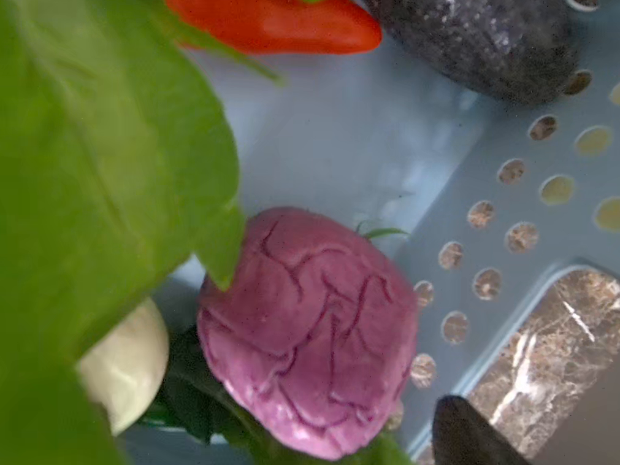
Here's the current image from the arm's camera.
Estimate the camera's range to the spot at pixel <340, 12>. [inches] That's 4in.
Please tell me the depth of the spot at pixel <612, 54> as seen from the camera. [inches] Roughly 5in from the viewpoint.
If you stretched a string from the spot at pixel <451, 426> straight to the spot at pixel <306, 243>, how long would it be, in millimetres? Close to 47mm.
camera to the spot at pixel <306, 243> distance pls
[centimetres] Maybe 10cm.
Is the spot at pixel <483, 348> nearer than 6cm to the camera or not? no
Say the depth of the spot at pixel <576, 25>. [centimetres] 12cm, roughly.
